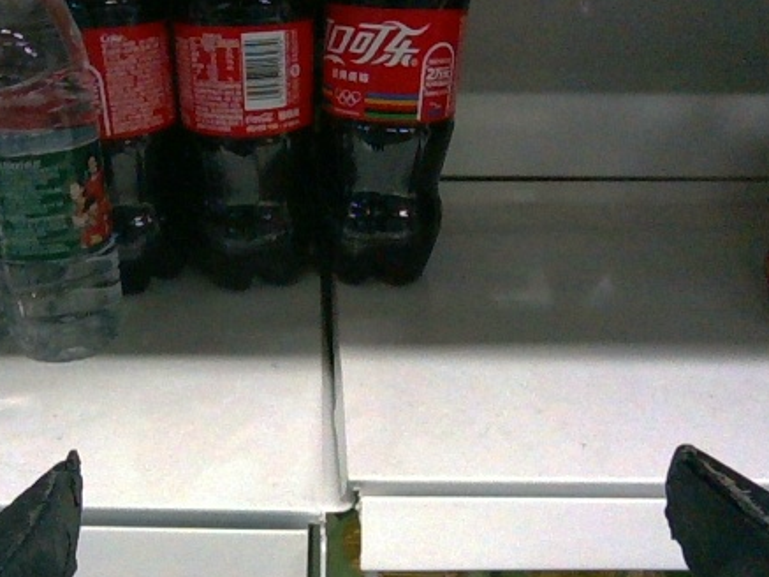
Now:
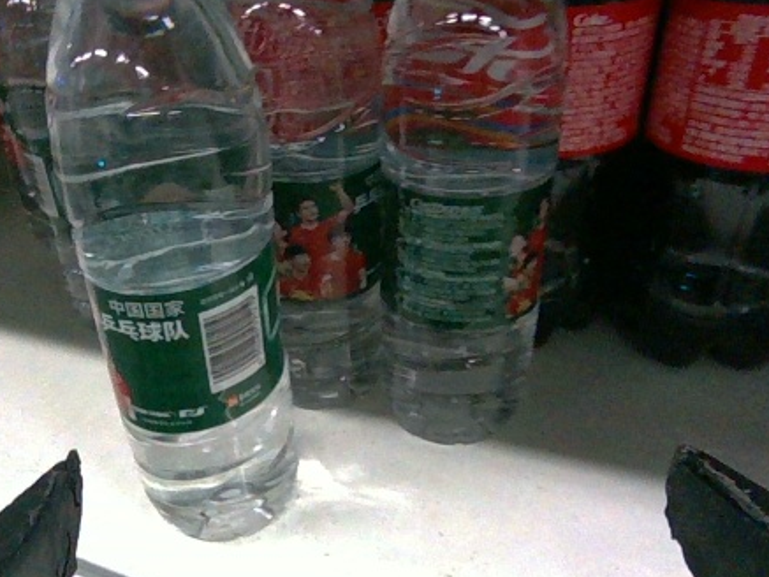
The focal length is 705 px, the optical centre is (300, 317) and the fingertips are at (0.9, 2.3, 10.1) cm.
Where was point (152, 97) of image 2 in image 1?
out of view
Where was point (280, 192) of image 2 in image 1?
out of view
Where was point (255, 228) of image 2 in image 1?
out of view
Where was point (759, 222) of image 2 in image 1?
[263, 174]
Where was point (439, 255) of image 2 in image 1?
[17, 203]
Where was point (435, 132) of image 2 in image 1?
out of view
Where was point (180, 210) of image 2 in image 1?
out of view
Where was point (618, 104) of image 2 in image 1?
[149, 98]
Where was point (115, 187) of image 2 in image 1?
out of view
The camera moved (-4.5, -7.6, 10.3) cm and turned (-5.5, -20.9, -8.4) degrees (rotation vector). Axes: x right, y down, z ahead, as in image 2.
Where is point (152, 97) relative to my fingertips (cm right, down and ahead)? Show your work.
Same point in image 1: out of view, so can't triangulate
Estimated depth: about 18.1 cm
Right of the camera = (x - centre x) * depth / focal length = (152 - 300) * 18.1 / 705 = -3.8 cm
Down from the camera = (y - centre y) * depth / focal length = (97 - 317) * 18.1 / 705 = -5.6 cm
Offset = (right, down, depth) - fingertips = (-3.8, -5.6, 18.1) - (0.9, 2.3, 10.1) = (-4.7, -7.9, 8.0) cm
Would closing now pinch that exact spot? no
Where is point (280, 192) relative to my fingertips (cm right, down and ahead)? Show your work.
Same point in image 1: out of view, so can't triangulate
Estimated depth: about 25.8 cm
Right of the camera = (x - centre x) * depth / focal length = (280 - 300) * 25.8 / 705 = -0.7 cm
Down from the camera = (y - centre y) * depth / focal length = (192 - 317) * 25.8 / 705 = -4.6 cm
Offset = (right, down, depth) - fingertips = (-0.7, -4.6, 25.8) - (0.9, 2.3, 10.1) = (-1.6, -6.9, 15.7) cm
Would closing now pinch that exact spot? no
